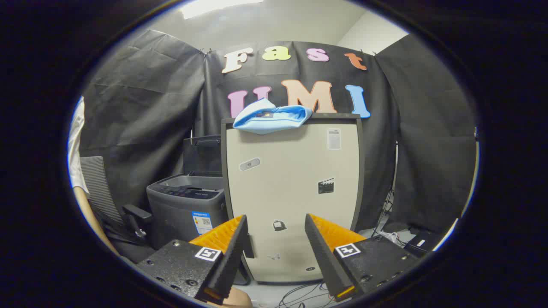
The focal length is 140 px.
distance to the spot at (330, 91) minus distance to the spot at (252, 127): 47.2 centimeters.
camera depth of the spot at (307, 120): 29.8 centimeters.
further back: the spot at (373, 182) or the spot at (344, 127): The spot at (373, 182).
